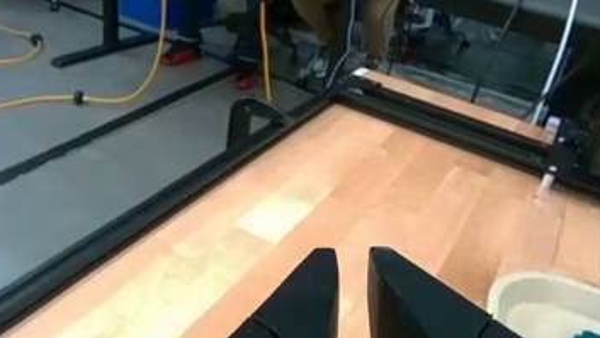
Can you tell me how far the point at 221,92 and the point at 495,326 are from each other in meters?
3.051

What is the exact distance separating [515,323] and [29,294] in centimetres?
39.8

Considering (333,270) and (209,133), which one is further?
(209,133)

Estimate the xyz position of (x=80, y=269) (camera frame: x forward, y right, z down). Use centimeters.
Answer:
(43.8, -17.7, 8.1)

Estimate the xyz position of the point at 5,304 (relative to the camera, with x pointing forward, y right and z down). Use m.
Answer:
(0.387, -0.212, 0.098)

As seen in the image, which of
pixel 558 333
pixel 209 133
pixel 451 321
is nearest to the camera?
pixel 451 321

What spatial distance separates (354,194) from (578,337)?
10.28 inches

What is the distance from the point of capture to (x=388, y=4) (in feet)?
8.292

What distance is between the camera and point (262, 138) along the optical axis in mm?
683

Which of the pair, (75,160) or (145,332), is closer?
(145,332)

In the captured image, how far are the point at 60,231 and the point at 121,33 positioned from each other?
205.9cm

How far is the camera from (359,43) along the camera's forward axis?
2.689 metres

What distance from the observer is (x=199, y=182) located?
1.879 feet

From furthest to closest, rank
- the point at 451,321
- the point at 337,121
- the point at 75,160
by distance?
the point at 75,160 > the point at 337,121 > the point at 451,321

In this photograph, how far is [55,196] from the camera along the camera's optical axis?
1.983m

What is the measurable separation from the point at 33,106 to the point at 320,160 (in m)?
2.300

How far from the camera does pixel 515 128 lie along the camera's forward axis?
839mm

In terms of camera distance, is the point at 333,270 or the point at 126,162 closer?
the point at 333,270

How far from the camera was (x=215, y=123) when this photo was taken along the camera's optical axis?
2.710 m

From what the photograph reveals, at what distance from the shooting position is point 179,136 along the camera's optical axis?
2.529 m

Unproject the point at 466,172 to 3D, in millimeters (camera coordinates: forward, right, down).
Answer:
(710, 212, 4)

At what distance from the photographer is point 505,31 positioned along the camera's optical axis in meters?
1.061

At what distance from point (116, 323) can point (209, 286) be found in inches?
3.25
